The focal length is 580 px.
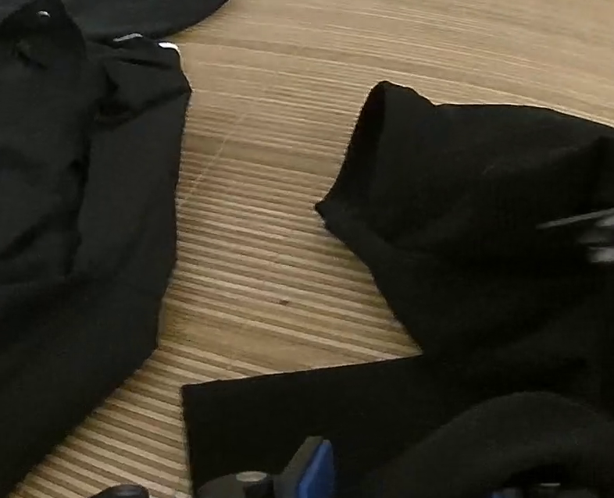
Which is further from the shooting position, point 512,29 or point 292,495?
point 512,29

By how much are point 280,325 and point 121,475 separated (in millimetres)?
80

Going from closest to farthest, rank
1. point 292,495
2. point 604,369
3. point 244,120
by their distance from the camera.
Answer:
point 292,495 < point 604,369 < point 244,120

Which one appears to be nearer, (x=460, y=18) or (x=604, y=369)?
(x=604, y=369)

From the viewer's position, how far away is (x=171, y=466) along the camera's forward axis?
0.18 meters

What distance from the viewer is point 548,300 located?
0.20 meters

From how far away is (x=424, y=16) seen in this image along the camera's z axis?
0.38 metres

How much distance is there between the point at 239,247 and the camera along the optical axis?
24.0 centimetres

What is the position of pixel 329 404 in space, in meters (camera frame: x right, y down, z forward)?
(0.007, 0.052, 0.189)

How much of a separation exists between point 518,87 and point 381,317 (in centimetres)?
18.6

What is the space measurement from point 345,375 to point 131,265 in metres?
0.10

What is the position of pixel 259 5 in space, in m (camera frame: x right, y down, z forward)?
(-0.039, -0.176, 0.394)

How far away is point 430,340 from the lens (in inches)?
7.76

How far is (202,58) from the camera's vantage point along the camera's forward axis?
346mm

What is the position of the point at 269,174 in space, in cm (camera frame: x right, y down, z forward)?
(-1.8, -3.5, 26.9)

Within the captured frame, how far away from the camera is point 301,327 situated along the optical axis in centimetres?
21.1

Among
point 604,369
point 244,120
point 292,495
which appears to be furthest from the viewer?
point 244,120

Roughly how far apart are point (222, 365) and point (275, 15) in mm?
271

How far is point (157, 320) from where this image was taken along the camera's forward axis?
215 mm

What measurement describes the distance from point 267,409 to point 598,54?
0.33m

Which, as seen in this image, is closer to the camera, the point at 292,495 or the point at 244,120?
the point at 292,495

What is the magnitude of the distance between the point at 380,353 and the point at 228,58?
22.4 cm

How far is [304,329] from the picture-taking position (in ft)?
0.69
